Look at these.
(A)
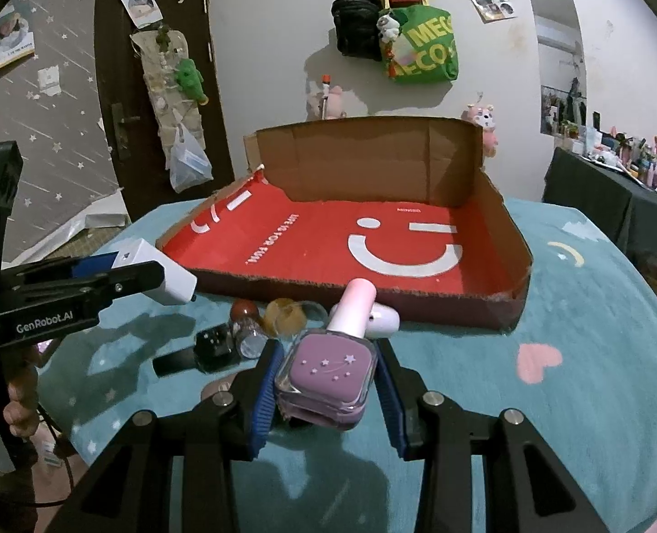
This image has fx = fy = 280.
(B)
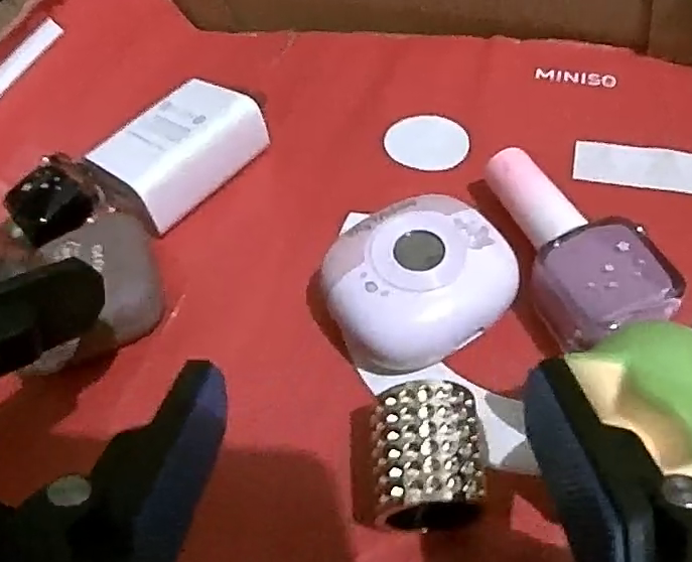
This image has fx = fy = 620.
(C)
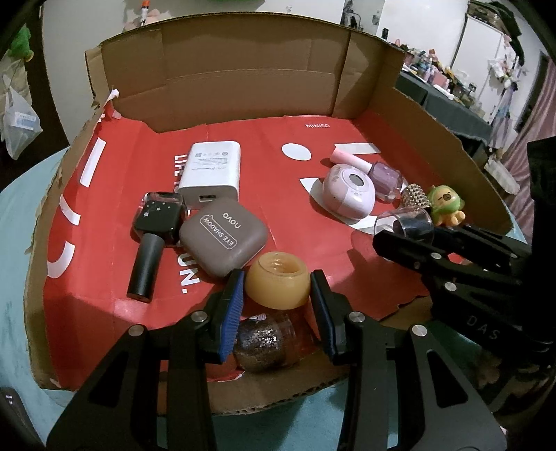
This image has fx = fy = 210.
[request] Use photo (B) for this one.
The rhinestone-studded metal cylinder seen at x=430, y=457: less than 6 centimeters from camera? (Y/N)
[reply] N
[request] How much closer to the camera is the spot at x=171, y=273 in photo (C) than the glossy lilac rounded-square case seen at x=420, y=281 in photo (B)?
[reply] 3.0 centimeters
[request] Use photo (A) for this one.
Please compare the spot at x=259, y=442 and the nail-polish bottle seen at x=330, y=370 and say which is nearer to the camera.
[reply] The spot at x=259, y=442
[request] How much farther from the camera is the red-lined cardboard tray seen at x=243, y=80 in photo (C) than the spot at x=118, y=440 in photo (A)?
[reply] 15.3 centimeters
